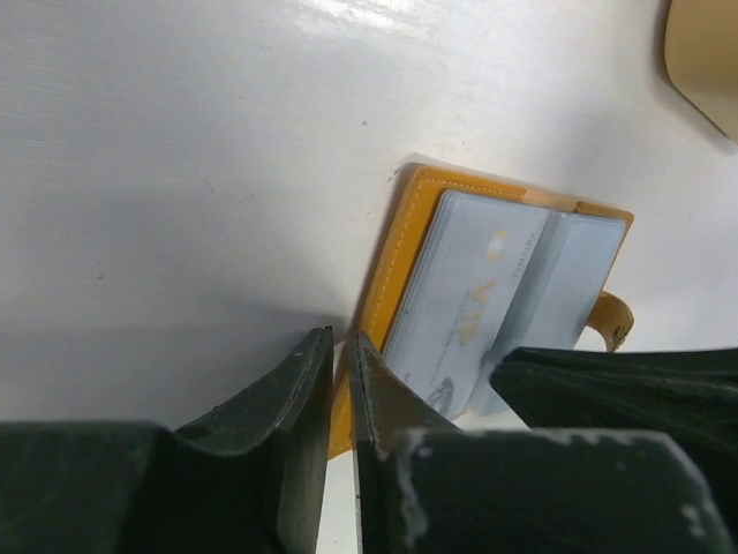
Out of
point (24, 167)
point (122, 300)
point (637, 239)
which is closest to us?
point (24, 167)

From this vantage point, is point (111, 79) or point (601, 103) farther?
point (601, 103)

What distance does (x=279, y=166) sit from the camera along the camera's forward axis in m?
0.118

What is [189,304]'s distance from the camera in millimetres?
119

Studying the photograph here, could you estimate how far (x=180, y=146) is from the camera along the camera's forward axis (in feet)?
0.334

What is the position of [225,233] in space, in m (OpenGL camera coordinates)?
(-0.034, 0.010, -0.117)

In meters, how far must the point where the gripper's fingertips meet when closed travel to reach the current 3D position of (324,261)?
0.025

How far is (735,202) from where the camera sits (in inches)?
13.94

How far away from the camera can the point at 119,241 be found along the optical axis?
0.102 meters

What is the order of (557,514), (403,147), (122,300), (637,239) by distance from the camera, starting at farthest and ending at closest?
(637,239), (403,147), (122,300), (557,514)

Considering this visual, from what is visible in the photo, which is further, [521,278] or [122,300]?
[521,278]

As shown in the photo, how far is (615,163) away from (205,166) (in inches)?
7.20

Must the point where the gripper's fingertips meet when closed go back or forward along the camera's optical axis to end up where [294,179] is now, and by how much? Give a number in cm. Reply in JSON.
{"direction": "back", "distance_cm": 2.7}

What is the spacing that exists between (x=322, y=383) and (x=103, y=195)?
6.4 centimetres

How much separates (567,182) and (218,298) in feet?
0.482

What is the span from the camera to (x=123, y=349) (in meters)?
0.113

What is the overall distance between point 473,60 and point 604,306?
158mm

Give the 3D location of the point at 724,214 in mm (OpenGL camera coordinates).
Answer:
(247, 44, -351)

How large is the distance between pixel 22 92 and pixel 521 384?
6.65 inches

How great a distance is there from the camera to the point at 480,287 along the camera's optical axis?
0.182m

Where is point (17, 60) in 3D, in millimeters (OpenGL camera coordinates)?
(-57, 35, -80)

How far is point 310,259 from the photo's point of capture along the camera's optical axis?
0.446ft

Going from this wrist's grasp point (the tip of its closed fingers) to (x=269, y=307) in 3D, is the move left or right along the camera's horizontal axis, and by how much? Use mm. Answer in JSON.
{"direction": "left", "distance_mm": 18}

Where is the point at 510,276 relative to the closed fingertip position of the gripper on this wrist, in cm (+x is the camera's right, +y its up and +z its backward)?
(6.2, 1.8, -4.3)

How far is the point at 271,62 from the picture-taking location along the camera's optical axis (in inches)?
4.18

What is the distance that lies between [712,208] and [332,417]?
0.297 metres

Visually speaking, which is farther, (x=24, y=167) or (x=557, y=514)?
(x=24, y=167)
